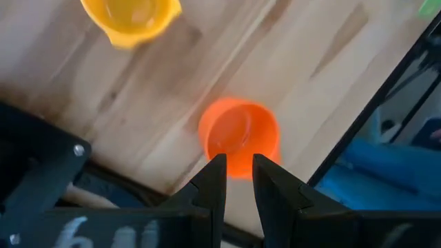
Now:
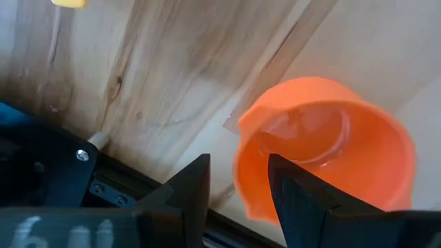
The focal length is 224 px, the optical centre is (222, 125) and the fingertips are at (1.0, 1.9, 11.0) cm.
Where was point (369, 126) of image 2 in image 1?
[259, 118]
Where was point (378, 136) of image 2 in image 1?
[266, 125]
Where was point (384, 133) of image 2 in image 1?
[268, 123]
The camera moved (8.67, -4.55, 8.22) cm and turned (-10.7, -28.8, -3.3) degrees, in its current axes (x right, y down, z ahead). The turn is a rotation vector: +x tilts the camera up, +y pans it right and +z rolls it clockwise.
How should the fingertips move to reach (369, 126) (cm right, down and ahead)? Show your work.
In image 1: (259, 118)
Lens distortion: small
Without the rotation = (259, 118) rotated by (10.7, 28.8, 3.3) degrees = (404, 74)
Shift in y = 74 - 126 = -52 px
Pixels from centre = 74 - 125 = -51 px
Depth = (focal length × move down - pixels from centre × move ahead) / shift = (224 × (-4.55) - (-51) × 8.22) / (-52) = (-1019.2 - (-419.22)) / (-52) = -599.98 / (-52) = 11.5 cm
Right of the camera = (x - centre x) × depth / focal length = (369 - 222) × 11.5 / 224 = 7.5 cm
Down from the camera = (y - centre y) × depth / focal length = (126 - 125) × 11.5 / 224 = 0.1 cm
Offset = (right, down, depth) - fingertips = (7.5, 0.1, 11.5) - (1.0, 1.9, 11.0) = (6.5, -1.8, 0.5) cm
Between the fingers? no
